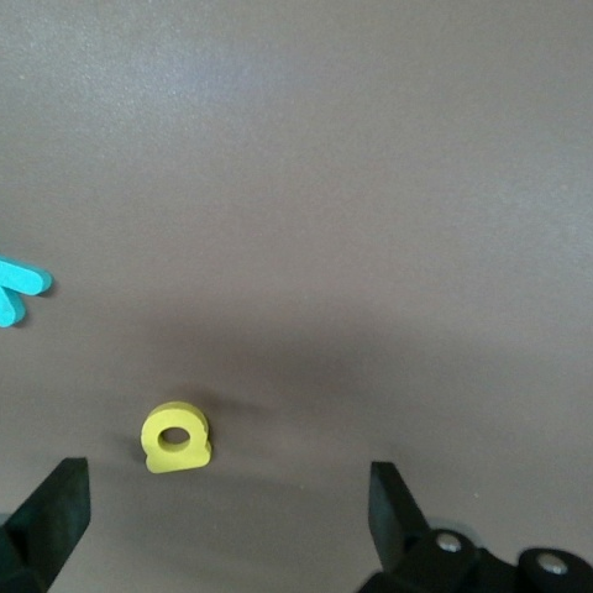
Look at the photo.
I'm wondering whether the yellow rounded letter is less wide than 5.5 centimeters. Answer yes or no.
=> yes
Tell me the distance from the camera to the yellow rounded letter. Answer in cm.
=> 18.6 centimeters
